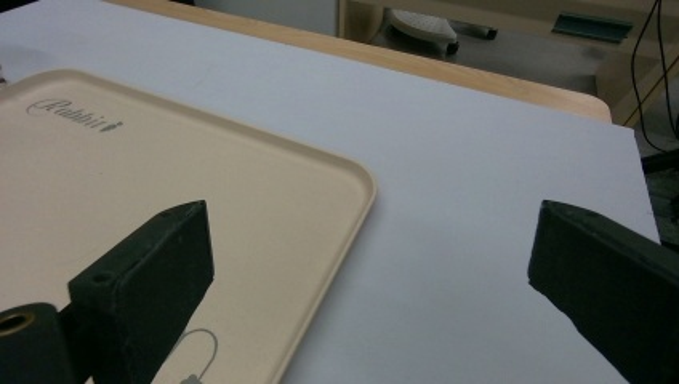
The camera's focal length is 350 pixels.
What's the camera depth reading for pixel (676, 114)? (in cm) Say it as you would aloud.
one hundred forty-eight centimetres
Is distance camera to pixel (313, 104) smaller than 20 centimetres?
no
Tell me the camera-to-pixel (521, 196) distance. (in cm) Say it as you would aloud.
twenty-eight centimetres
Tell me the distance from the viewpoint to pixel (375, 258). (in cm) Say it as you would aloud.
twenty-four centimetres
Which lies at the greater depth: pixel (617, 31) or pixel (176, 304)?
pixel (617, 31)
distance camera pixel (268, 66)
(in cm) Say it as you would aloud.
forty-one centimetres
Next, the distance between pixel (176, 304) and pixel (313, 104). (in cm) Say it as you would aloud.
thirty-one centimetres
